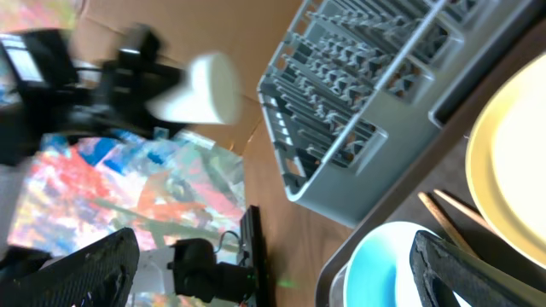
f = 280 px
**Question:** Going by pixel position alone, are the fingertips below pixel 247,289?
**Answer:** No.

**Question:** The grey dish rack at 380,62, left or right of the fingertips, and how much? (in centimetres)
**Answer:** Right: 16.9 centimetres.

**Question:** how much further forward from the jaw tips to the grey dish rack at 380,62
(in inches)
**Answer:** 15.0 inches.

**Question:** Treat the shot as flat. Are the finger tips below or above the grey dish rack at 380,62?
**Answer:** Below.

